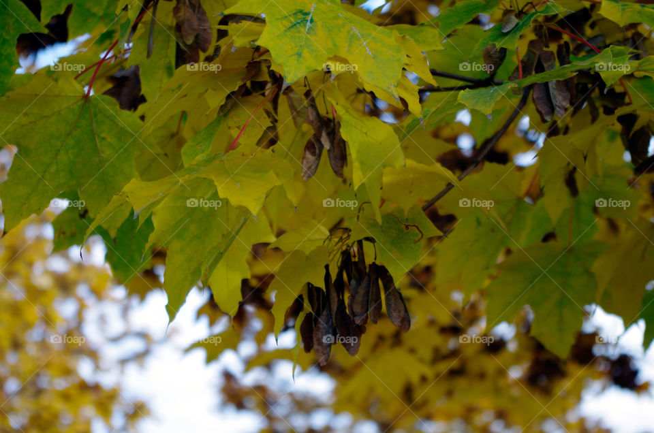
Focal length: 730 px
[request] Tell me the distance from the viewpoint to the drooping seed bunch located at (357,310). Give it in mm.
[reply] 423 mm
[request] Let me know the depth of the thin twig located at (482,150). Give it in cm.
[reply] 52.8 cm
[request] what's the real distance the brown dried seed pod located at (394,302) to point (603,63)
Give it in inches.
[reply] 6.9 in
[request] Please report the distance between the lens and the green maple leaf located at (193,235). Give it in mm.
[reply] 409 mm
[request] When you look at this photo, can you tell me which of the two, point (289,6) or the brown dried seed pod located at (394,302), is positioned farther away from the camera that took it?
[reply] the brown dried seed pod located at (394,302)
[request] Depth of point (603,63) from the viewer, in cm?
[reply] 38.6 cm
